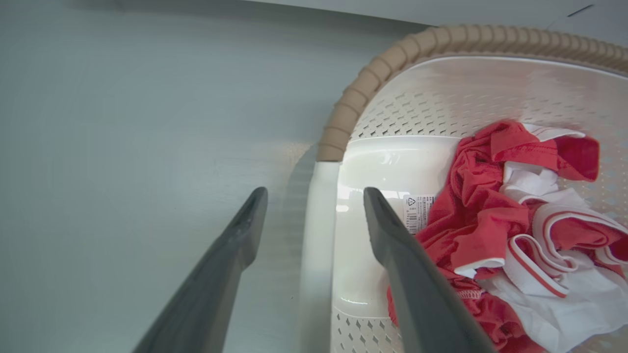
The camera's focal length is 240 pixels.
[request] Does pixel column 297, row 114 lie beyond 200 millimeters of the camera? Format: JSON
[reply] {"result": true}
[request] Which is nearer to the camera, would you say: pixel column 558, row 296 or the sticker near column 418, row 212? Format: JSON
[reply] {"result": "pixel column 558, row 296"}
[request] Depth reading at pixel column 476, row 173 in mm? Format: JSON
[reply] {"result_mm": 221}
